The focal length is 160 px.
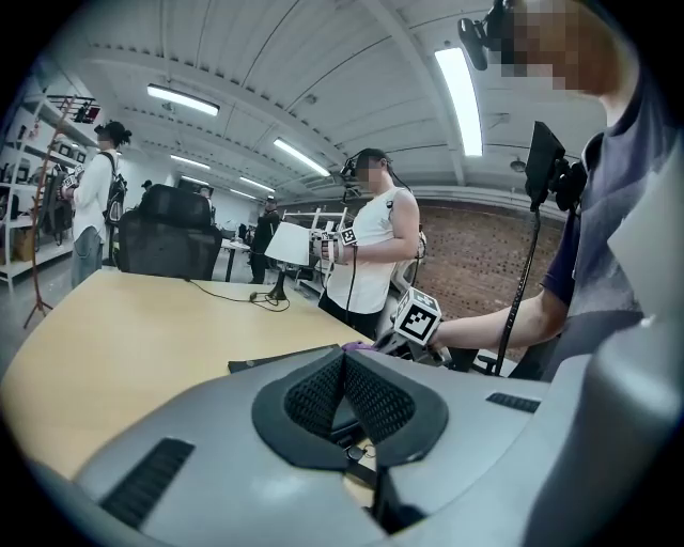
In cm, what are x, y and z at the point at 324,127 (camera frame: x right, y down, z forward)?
(-27.1, -227.2, 204.9)

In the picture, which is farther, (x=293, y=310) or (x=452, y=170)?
(x=452, y=170)

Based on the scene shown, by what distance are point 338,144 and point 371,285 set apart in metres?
2.890

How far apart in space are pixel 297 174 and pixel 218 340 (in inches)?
185.91

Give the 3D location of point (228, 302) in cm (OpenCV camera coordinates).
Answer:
(-43.3, 12.2, 53.9)

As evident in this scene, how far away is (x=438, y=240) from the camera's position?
2.551m

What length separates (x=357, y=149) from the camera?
2.436 meters

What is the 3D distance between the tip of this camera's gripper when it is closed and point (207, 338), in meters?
0.425

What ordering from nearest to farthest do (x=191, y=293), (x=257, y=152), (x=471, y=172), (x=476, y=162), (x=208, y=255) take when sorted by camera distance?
(x=191, y=293), (x=208, y=255), (x=476, y=162), (x=471, y=172), (x=257, y=152)

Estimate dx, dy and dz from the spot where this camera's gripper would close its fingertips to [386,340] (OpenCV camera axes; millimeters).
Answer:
(93, 102, 230)

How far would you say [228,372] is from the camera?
0.849 ft

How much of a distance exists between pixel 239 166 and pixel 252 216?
1.697 metres

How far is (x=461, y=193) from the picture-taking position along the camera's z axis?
208.0 cm

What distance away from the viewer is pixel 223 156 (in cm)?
326.4

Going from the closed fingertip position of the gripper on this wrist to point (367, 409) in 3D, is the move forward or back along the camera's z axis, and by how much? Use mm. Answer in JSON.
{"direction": "back", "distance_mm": 32}

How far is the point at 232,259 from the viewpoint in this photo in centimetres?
238.4

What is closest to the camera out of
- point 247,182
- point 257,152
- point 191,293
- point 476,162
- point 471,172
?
point 191,293

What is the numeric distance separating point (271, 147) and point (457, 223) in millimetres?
4013

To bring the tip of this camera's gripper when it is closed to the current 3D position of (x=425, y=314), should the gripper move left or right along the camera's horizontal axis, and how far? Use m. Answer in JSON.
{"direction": "right", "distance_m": 0.139}

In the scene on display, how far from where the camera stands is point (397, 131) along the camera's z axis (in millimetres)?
1768

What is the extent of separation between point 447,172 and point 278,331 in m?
3.250

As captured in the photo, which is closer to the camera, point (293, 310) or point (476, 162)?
point (293, 310)

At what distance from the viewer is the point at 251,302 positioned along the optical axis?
614mm

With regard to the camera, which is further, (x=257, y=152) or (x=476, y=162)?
(x=257, y=152)

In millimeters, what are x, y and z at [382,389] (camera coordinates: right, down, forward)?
(21, 61, 71)

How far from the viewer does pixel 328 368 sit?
87 mm

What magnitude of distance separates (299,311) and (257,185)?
5343 mm
